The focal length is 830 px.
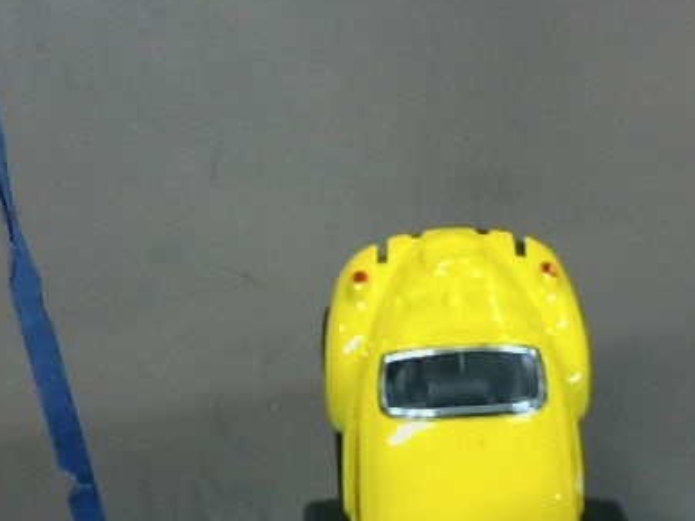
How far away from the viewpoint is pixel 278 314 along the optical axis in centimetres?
25.8

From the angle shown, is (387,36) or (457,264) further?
(387,36)

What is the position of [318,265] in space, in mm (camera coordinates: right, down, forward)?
(-9, 2, 255)

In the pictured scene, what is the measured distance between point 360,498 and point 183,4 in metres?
0.160

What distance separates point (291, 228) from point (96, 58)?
0.245ft

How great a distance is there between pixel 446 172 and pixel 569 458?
122mm

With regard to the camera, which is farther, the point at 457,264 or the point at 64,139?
the point at 64,139

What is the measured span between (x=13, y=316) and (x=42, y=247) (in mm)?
24

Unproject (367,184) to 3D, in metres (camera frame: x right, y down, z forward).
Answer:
(0.006, -0.023, 0.249)

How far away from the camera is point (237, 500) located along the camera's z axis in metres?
0.270

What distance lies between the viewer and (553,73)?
9.43 inches

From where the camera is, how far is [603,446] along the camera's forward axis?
259 mm

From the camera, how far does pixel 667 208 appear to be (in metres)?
0.245

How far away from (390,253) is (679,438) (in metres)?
0.148

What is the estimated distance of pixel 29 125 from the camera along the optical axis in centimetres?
25.2

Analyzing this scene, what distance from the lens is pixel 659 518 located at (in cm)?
26.3

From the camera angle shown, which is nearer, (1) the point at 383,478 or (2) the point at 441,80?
(1) the point at 383,478

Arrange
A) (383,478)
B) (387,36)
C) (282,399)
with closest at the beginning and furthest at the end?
1. (383,478)
2. (387,36)
3. (282,399)

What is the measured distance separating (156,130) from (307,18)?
0.056 metres

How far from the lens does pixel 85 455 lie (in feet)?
0.887

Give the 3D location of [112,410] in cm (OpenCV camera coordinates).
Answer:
(-7.3, 4.7, 26.7)

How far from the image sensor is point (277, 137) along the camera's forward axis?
248 millimetres

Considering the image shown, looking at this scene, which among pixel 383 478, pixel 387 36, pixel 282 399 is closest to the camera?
pixel 383 478
